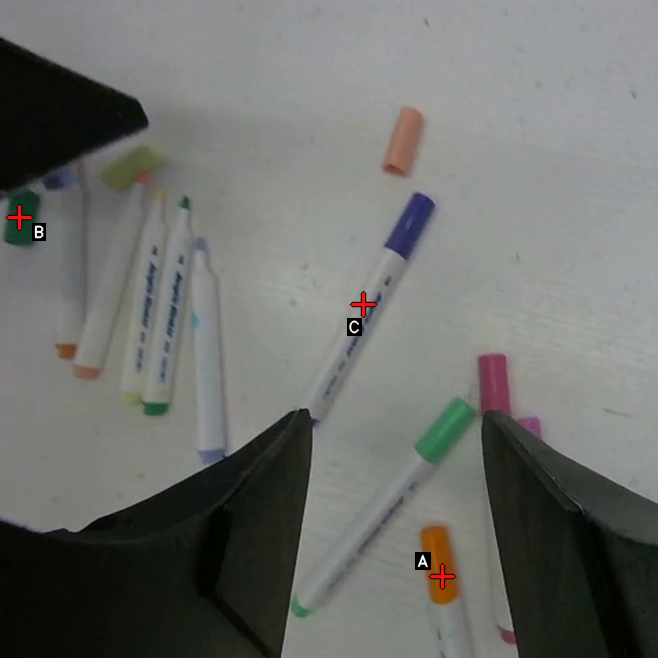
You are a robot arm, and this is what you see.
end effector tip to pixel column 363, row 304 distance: 0.112 metres.
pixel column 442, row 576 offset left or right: Right: 0.020 metres.
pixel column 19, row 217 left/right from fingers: Left: 0.206 metres.
